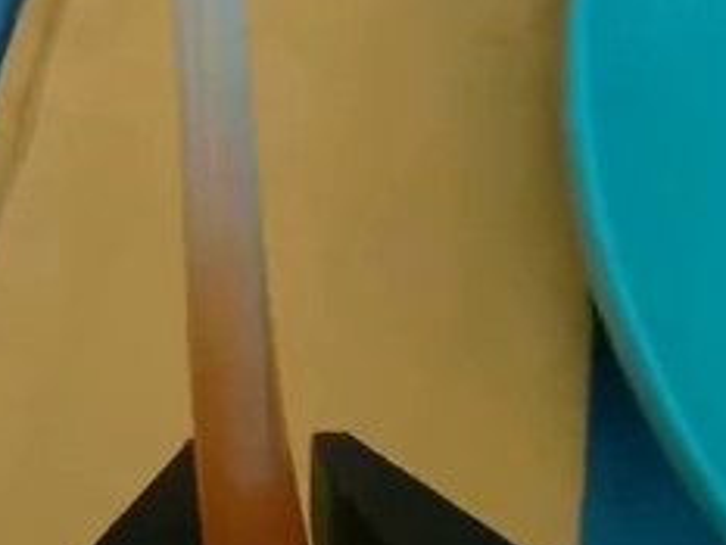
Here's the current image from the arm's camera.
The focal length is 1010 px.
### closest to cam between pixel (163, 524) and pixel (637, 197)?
pixel (163, 524)

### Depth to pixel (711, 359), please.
around 19.6 cm

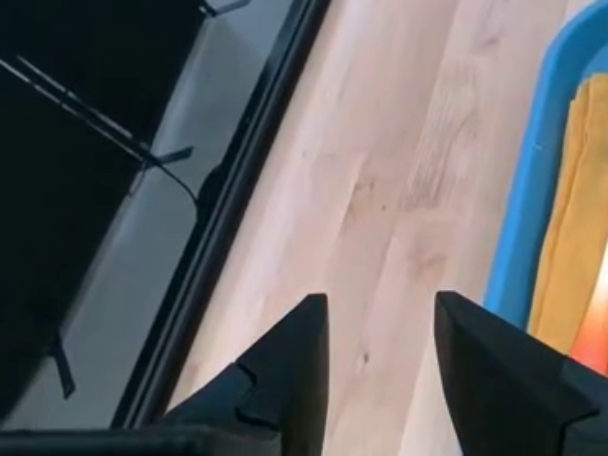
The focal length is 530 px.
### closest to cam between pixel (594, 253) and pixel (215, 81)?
pixel (594, 253)

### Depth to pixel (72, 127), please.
around 205.0 cm

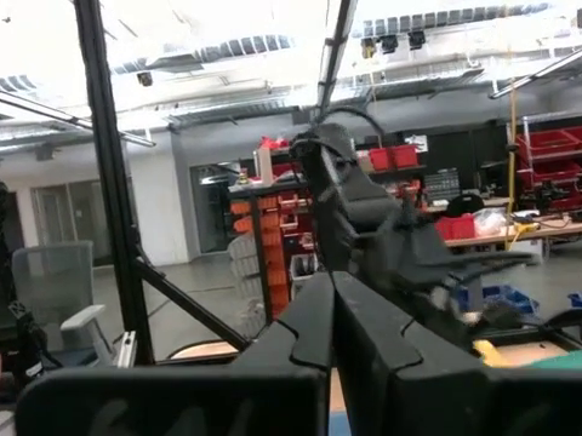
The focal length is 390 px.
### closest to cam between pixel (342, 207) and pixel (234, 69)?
pixel (342, 207)

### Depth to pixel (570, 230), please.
around 214.5 cm

